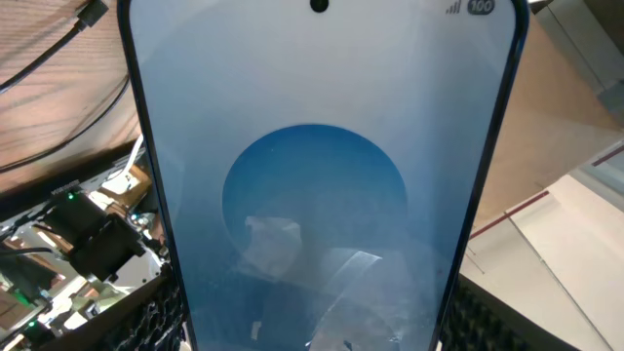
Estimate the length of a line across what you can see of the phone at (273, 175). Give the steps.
Real span ≈ 7.8 cm
Endpoints: (153, 175), (485, 175)
Span in the image = 485 - 153 = 332 px
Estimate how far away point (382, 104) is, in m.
0.068
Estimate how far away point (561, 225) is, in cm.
247.3
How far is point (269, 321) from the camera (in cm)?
9.3
